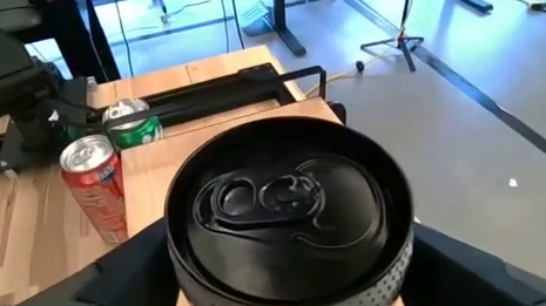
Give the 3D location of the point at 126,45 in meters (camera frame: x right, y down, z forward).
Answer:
(-0.998, -0.732, 2.559)

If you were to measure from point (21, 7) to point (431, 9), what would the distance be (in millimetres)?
2671

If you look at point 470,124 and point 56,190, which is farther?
point 470,124

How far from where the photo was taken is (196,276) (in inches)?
3.00

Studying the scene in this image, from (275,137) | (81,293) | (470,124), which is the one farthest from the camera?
(470,124)

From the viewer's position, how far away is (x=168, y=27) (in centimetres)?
281.0

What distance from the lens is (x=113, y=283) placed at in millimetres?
64

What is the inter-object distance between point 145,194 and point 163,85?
1.443 ft

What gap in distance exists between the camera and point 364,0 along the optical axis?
9.595 feet

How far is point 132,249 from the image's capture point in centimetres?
7.8

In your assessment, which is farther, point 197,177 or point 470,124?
point 470,124

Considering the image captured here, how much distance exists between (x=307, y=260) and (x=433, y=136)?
188.2 centimetres

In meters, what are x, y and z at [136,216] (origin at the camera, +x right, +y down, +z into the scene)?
(-0.103, 0.048, 0.282)

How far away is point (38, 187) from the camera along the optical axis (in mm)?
523

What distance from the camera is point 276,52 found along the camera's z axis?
244.2cm

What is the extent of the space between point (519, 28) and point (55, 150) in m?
2.808

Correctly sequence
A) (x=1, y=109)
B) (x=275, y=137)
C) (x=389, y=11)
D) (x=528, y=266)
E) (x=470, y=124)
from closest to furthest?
(x=275, y=137)
(x=1, y=109)
(x=528, y=266)
(x=470, y=124)
(x=389, y=11)

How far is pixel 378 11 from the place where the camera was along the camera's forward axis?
277.1 cm

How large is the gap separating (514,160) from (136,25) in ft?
8.409

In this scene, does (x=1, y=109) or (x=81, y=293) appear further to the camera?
(x=1, y=109)

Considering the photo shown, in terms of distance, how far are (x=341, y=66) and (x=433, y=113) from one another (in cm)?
61.7

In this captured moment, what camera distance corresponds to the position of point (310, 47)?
2.463 metres

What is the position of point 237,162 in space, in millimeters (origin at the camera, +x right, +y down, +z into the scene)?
(-9, 2, 96)
